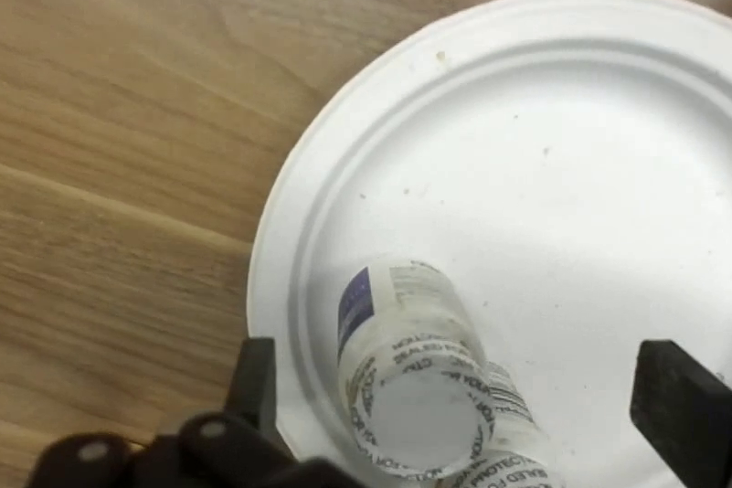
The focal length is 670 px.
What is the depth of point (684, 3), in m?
0.21
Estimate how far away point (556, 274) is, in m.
0.26
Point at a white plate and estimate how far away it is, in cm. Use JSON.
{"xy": [581, 148], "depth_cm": 23.9}
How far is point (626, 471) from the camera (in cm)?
27.4
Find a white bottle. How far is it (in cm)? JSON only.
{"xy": [415, 392], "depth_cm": 18.1}
